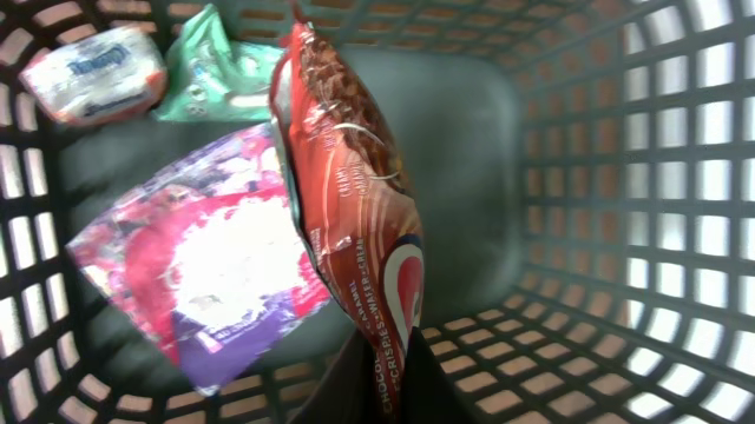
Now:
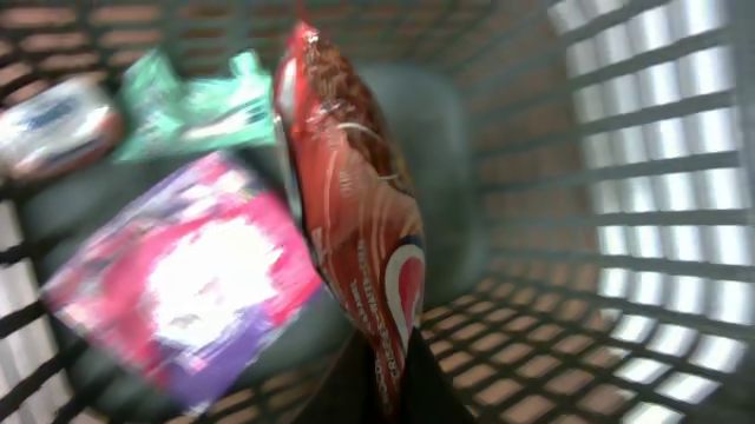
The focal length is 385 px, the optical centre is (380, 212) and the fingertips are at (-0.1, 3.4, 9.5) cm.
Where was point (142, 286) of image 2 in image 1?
[167, 257]
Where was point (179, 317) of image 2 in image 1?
[200, 297]
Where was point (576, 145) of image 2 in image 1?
[622, 169]
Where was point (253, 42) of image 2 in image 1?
[316, 11]
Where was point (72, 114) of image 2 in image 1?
[118, 64]
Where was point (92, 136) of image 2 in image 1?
[135, 90]
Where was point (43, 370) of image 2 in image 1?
[55, 328]
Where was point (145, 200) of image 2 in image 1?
[182, 166]
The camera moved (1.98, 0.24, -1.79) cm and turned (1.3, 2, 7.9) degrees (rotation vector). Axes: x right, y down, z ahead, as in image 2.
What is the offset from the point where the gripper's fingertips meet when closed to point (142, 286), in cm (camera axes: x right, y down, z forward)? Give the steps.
Match in image 1: (167, 257)
Lens distortion: small, but the point shifts too little to triangulate reliably
Estimated depth ≈ 22.2 cm
Right of the camera ≈ -13.9 cm
Down from the camera ≈ 4.3 cm
Offset = (right, down, depth) − fingertips = (-13.9, 4.3, 22.2) − (-0.1, 3.4, 9.5) = (-13.8, 0.9, 12.7) cm
Between the fingers? no
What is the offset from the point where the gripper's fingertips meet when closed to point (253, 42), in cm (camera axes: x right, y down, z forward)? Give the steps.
Match in image 1: (316, 11)
Lens distortion: small
Without the rotation = (316, 11) rotated by (-1.3, -2, -7.9) degrees = (277, 32)
Shift in x = 277 − 253 = 24 px
Pixels from centre = 277 − 380 = -103 px
Depth = (focal length × move right − pixels from centre × move ahead) / shift = (385 × 1.98 − (-103) × (-1.79)) / 24 = (762.3 − 184.37) / 24 = 577.93 / 24 = 24.1 cm
Right of the camera ≈ -8.1 cm
Down from the camera ≈ -10.8 cm
Offset = (right, down, depth) − fingertips = (-8.1, -10.8, 24.1) − (-0.1, 3.4, 9.5) = (-8.0, -14.2, 14.6) cm
Between the fingers? no
